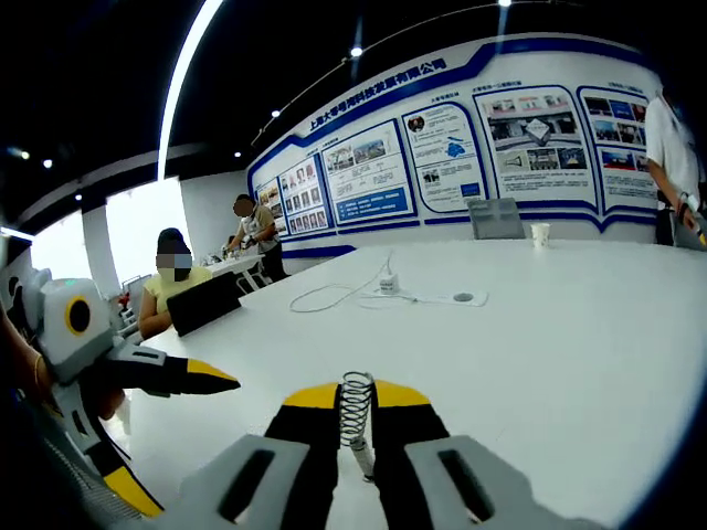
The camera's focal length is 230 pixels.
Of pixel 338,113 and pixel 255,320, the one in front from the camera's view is pixel 255,320.
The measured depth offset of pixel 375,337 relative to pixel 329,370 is 6.5 cm.
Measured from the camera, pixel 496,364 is 22.6 cm away.
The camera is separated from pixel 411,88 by 173.7 cm.
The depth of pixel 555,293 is 32.9 cm.
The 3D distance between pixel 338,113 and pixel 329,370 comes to 298.9 cm.
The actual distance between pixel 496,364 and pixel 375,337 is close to 19.3 cm.
